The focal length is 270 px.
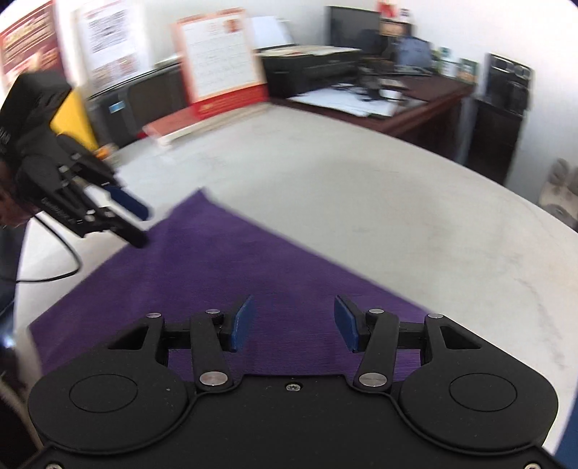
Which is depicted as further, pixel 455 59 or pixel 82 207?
pixel 455 59

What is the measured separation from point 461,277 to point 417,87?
0.968m

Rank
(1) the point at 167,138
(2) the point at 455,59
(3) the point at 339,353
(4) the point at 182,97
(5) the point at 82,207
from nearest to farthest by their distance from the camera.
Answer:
(3) the point at 339,353 → (5) the point at 82,207 → (1) the point at 167,138 → (4) the point at 182,97 → (2) the point at 455,59

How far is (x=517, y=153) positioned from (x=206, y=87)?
5.601ft

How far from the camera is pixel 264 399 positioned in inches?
2.00

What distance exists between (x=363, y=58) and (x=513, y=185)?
1203mm

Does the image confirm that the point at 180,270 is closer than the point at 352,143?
Yes

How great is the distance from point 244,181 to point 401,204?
217 millimetres

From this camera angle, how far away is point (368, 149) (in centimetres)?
42.1

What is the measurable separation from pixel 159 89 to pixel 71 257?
0.491m

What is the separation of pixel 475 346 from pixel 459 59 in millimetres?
1814

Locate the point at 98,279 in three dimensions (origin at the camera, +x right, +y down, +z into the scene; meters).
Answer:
(-0.226, 0.047, 0.250)

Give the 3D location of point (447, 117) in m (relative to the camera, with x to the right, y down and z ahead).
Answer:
(0.833, -0.661, 1.194)

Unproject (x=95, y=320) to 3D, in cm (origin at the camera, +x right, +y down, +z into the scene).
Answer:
(-20.1, 8.3, 21.1)

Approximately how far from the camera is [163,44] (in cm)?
65.8

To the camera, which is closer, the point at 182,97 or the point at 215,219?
the point at 215,219

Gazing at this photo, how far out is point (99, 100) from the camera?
18.64 inches

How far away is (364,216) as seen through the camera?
0.298 m

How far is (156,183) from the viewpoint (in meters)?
0.406

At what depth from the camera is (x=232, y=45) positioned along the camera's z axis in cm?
48.3

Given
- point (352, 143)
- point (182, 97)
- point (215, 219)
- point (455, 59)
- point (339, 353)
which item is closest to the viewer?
point (339, 353)

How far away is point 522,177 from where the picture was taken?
1198 mm

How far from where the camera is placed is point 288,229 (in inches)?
11.51
